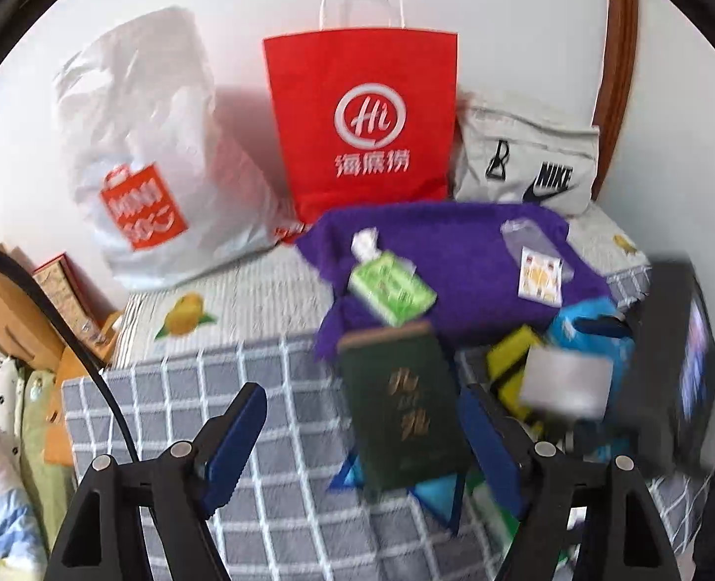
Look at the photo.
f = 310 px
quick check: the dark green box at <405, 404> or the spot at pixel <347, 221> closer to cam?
the dark green box at <405, 404>

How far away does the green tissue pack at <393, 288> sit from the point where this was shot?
~29.5 cm

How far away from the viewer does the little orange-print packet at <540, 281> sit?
~32.8 cm

